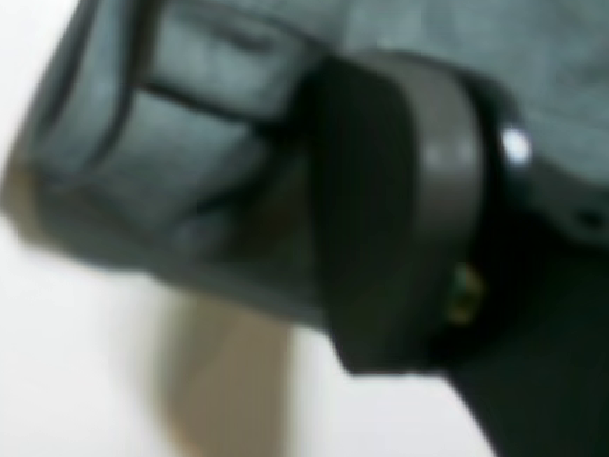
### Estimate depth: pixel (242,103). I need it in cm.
around 10.9 cm

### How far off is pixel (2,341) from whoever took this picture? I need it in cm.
around 11.1 cm

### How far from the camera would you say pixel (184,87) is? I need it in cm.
around 10.6 cm

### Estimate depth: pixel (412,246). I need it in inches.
around 3.2 in

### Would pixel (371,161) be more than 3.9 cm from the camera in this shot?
yes

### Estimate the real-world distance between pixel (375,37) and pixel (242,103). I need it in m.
around 0.030 m

